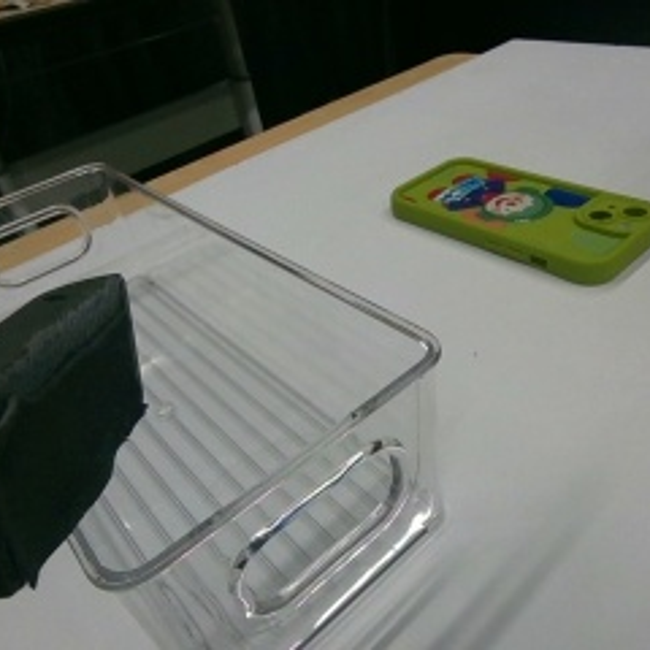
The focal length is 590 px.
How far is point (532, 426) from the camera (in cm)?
22.6
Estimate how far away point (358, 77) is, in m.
2.60
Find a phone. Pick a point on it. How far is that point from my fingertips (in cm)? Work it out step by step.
Where the fingertips would meet: at (418, 336), depth ≈ 11.2 cm
Phone: at (575, 228), depth ≈ 31.5 cm
Forward = object depth − fingertip depth = 31.5 − 11.2 = 20.3 cm
Right of the fingertips ≈ 10.3 cm
Down from the fingertips ≈ -5.4 cm
Distance = √(forward² + right² + down²) = √(20.3² + 10.3² + (-5.4)²) = 23.4 cm
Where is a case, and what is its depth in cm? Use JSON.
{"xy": [266, 502], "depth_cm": 13.0}
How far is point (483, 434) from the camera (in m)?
0.23
